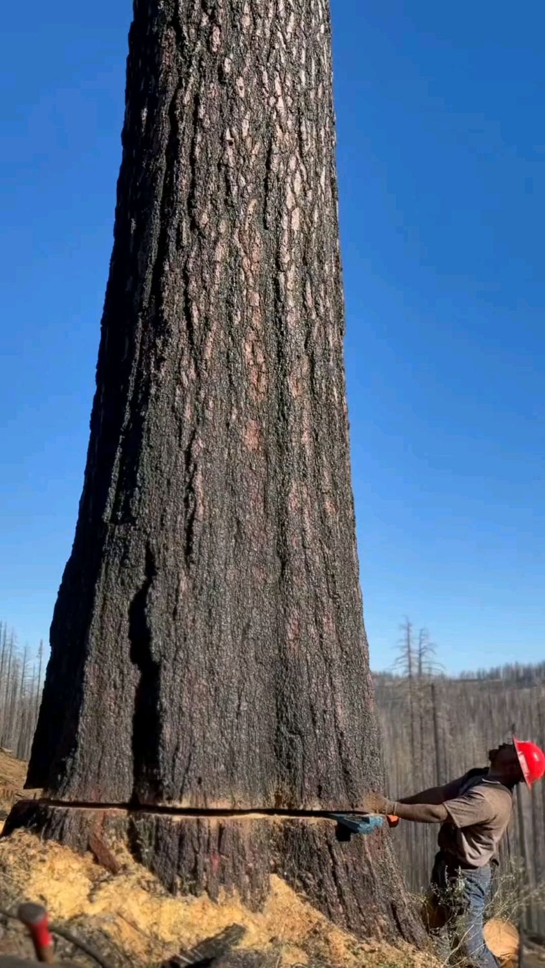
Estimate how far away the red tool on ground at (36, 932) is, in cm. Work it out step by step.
Edge pixels: (25, 902), (52, 962)
Actual size: about 8.1 cm
Apparent size = sqrt((52 - 25)^2 + (962 - 902)^2) = 66 px
Focal length: about 940 px
Depth = focal length * actual size / apparent size = 940 * 8.1 / 66 = 115.4 cm
